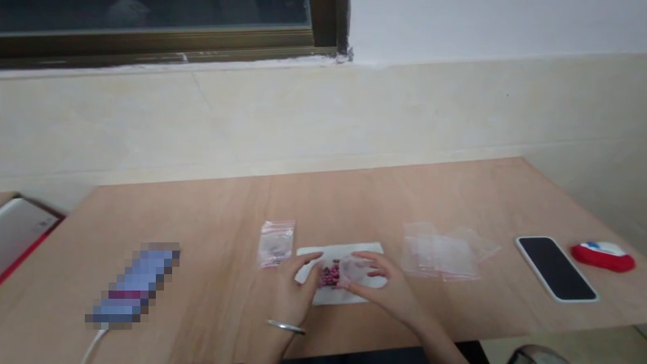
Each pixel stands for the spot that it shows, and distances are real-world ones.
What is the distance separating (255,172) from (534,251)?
681 mm

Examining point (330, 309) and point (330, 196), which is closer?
point (330, 309)

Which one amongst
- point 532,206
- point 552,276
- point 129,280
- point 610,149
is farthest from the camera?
point 610,149

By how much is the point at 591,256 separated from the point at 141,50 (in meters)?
0.960

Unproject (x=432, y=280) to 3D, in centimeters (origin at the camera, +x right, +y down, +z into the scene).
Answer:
(19.7, 23.3, 47.2)

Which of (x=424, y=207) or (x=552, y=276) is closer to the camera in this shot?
(x=552, y=276)

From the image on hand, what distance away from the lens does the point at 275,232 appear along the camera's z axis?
0.585 m

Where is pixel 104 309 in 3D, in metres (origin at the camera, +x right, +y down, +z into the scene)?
(-0.360, 0.280, 0.484)

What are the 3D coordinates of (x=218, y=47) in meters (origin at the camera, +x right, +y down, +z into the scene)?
(-0.188, -0.323, 0.481)

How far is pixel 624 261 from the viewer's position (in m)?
0.449

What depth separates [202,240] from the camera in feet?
1.934

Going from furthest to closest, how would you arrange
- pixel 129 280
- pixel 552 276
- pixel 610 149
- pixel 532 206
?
pixel 610 149
pixel 532 206
pixel 129 280
pixel 552 276

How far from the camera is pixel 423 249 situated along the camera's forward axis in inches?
20.54

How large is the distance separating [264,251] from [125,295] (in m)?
0.243

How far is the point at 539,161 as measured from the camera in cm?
74.5

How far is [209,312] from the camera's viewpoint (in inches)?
18.74

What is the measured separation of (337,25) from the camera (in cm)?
45.2

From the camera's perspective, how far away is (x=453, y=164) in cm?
76.4

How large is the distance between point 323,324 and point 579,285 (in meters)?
0.446

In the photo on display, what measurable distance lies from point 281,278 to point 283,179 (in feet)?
1.416

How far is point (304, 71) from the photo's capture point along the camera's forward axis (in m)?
0.514

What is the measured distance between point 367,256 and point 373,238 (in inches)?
6.27

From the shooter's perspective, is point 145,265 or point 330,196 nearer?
point 145,265
